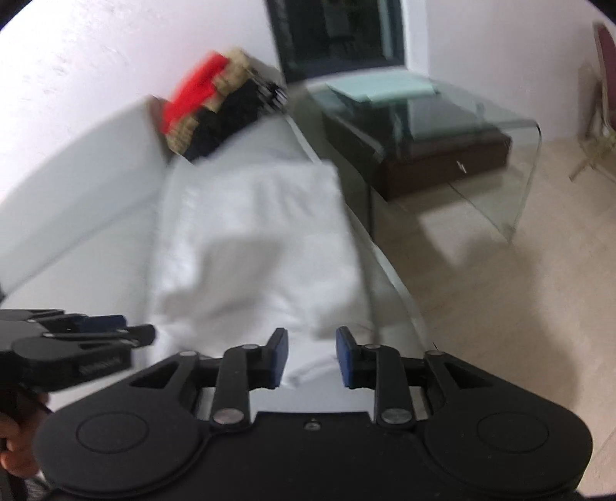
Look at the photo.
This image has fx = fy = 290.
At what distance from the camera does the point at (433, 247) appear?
72.3cm.

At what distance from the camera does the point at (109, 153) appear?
47.9cm.

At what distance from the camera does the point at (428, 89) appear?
56.7cm.

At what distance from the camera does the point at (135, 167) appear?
51.5cm.

